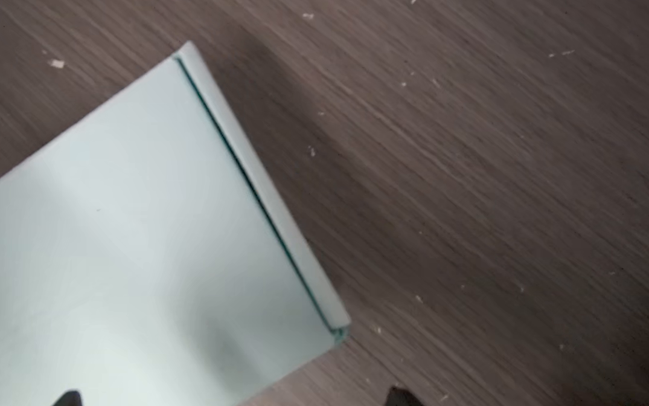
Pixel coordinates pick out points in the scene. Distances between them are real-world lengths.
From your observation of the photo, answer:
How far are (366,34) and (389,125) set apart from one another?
0.037m

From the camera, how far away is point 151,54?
16.3 centimetres

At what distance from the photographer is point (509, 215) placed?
17.7 cm

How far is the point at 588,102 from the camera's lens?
178 mm

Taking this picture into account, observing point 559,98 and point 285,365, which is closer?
point 285,365

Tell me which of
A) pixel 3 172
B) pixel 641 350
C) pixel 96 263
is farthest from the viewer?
pixel 641 350

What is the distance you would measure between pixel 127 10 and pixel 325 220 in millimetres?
123

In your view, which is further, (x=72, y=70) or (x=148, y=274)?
(x=72, y=70)

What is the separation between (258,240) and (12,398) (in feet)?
0.318

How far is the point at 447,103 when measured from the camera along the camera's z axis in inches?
6.85

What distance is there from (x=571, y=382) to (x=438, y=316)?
0.051 metres

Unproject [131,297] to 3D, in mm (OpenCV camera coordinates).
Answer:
(-64, 29, 124)

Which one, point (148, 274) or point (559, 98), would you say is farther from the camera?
point (559, 98)

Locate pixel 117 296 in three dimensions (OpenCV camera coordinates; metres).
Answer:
(-0.068, 0.029, 0.124)

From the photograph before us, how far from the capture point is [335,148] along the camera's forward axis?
0.171 meters

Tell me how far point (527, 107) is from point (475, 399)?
108mm

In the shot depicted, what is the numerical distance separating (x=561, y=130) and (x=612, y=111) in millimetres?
19

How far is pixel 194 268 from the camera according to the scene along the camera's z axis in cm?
12.7

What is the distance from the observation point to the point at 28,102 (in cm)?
15.9

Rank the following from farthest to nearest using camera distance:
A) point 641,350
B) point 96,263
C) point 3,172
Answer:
1. point 641,350
2. point 3,172
3. point 96,263

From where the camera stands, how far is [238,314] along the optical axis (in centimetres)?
12.8

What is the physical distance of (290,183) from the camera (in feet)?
0.556

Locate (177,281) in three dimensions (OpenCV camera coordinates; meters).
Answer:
(-0.048, 0.024, 0.126)
